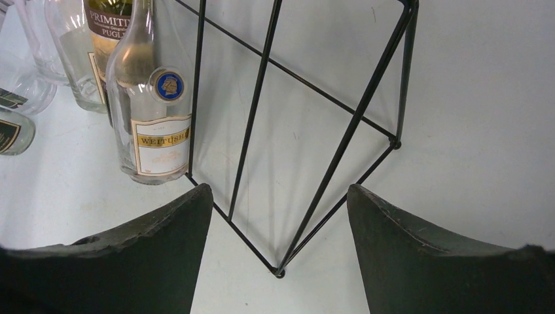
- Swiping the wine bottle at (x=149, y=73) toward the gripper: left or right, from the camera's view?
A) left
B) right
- B) right
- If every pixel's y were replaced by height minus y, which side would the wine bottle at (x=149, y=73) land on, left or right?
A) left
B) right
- A) left
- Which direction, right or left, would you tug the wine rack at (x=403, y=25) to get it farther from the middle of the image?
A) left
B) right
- B) right
